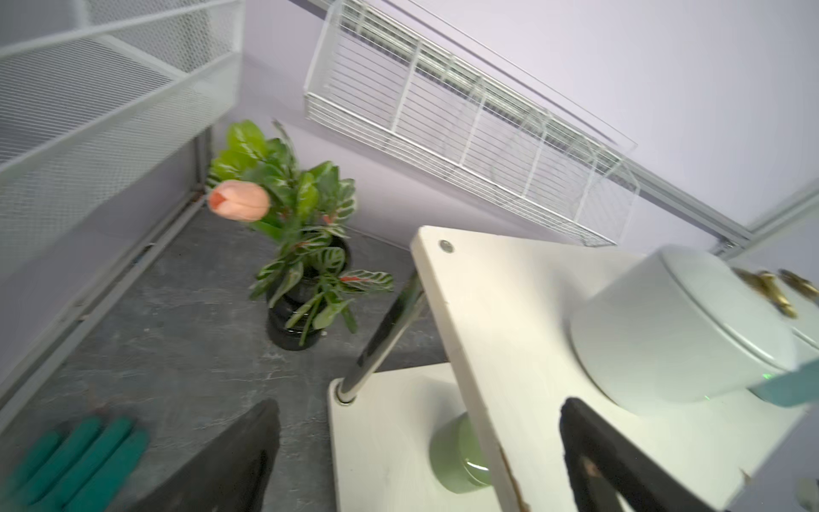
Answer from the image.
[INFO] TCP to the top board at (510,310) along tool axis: 95 millimetres
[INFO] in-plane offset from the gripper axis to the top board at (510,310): Right by 66 millimetres and down by 33 millimetres
